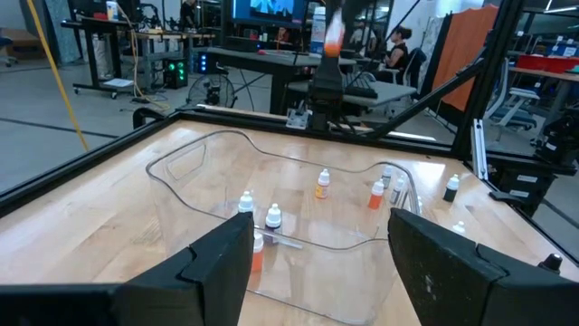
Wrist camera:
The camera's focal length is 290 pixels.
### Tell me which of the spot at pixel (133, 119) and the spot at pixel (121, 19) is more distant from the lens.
The spot at pixel (121, 19).

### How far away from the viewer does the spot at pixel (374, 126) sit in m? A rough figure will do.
Roughly 0.8 m.

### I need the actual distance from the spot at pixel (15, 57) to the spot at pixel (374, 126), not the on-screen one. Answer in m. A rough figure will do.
Roughly 6.1 m.

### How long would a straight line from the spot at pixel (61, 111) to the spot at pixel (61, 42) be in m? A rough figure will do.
Roughly 2.3 m.

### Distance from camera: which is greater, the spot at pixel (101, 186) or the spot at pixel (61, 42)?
The spot at pixel (61, 42).

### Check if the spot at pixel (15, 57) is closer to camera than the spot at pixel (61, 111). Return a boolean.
False

